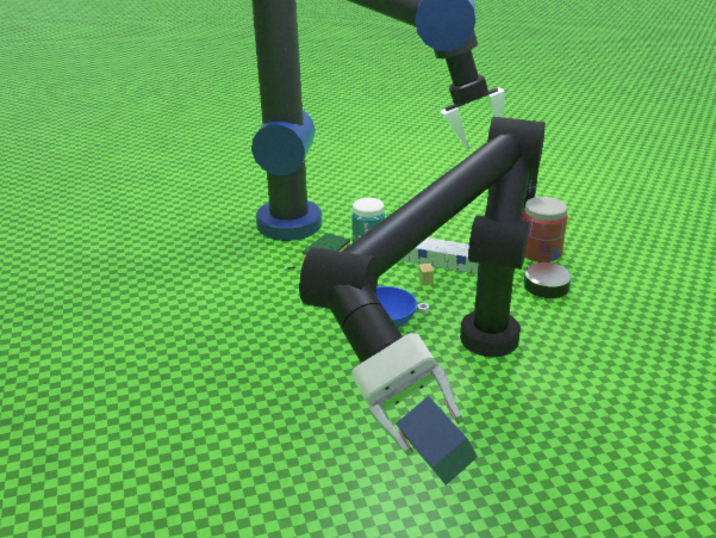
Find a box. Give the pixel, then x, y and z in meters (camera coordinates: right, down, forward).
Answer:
(437, 439), at (0.083, 0.178, 0.787)

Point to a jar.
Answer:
(545, 228)

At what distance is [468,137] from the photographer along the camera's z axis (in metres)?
2.09

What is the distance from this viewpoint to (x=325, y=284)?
3.082ft

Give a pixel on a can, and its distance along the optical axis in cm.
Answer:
(547, 280), 137.0 cm

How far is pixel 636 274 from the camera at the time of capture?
4.763 feet

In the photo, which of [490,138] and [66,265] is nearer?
[490,138]

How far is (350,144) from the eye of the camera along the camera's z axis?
2.05 meters

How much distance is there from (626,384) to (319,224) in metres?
0.72

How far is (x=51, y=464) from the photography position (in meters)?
1.04

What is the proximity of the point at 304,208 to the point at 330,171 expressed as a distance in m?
0.33

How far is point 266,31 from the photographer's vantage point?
1.39m

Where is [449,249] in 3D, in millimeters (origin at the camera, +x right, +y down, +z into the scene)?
(180, -37, 1472)

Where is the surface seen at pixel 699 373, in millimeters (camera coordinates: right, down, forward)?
(547, 168, 1189)

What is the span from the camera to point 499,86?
249.5 centimetres

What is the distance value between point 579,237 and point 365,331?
0.85 m

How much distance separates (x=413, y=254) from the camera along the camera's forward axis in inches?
58.57

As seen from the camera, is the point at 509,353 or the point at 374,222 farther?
the point at 374,222

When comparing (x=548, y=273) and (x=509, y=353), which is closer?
(x=509, y=353)

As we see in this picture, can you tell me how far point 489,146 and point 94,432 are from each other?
716mm
